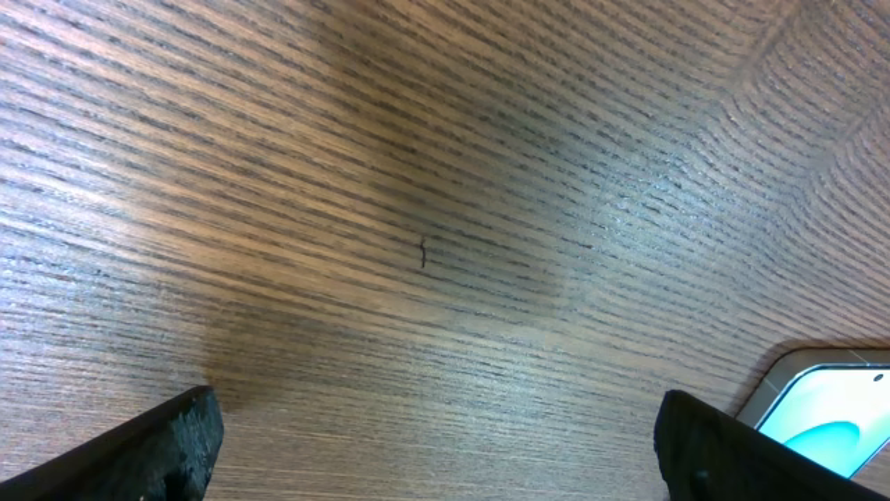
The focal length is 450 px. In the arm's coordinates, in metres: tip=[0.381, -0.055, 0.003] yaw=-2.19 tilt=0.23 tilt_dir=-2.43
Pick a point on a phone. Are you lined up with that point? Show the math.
Phone: pixel (816, 408)
Where the gripper would land: (428, 363)
Offset right in the picture ≈ 0.126 m
Offset up in the picture ≈ -0.038 m
Picture right, in the arm's axes = (cos(yaw), sin(yaw)) = (cos(-2.19), sin(-2.19)) = (-0.580, -0.814)
Picture up, in the arm's axes = (-sin(yaw), cos(yaw)) = (0.814, -0.580)
Move = offset right * picture right + offset up * picture up = 0.126 * (-0.580, -0.814) + (-0.038) * (0.814, -0.580) = (-0.104, -0.081) m
Goal = tip + move = (0.381, -0.055) + (-0.104, -0.081) = (0.277, -0.136) m
Distance to move = sqrt((-0.104)^2 + (-0.081)^2) = 0.132 m
Lined up (within 0.02 m)? 0.132 >= 0.02, so no
